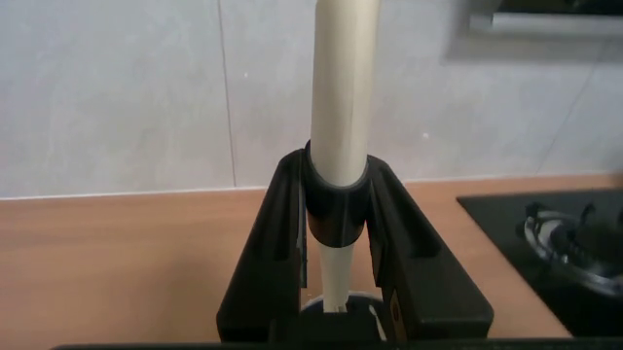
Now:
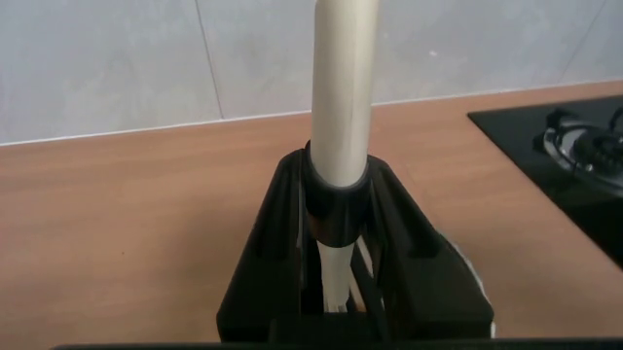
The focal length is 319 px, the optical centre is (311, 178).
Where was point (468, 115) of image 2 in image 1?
[457, 198]
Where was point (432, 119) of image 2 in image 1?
[425, 200]
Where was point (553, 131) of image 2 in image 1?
[532, 220]
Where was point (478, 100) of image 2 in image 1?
[466, 185]
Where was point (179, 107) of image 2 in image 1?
[197, 173]
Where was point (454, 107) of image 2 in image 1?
[445, 190]
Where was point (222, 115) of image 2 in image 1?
[235, 182]
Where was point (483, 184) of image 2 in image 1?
[469, 267]
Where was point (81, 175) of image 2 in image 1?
[103, 233]
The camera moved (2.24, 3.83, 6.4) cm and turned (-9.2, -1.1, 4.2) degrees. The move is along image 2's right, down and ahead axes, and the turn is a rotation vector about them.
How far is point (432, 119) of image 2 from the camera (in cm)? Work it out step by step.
Same point in image 1: (425, 200)
Lens distortion: small
Corrected for the turn = (425, 200) rotated by (9.2, 1.1, -4.2) degrees = (432, 140)
Disparity in y = 140 − 119 = 21 px
Pixels from centre = 140 − 178 = -38 px
Depth = (focal length × move down − pixels from centre × move ahead) ÷ disparity = (319 × 3.83 − (-38) × 6.4) ÷ 21 = (1221.77 − (-243.2)) ÷ 21 = 1464.97 ÷ 21 = 69.8 cm
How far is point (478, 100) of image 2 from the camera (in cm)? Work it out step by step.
Same point in image 1: (466, 185)
Lens distortion: small
Corrected for the turn = (466, 185) rotated by (9.2, 1.1, -4.2) degrees = (474, 121)
Disparity in y = 121 − 100 = 21 px
Pixels from centre = 121 − 178 = -57 px
Depth = (focal length × move down − pixels from centre × move ahead) ÷ disparity = (319 × 3.83 − (-57) × 6.4) ÷ 21 = (1221.77 − (-364.8)) ÷ 21 = 1586.57 ÷ 21 = 75.6 cm
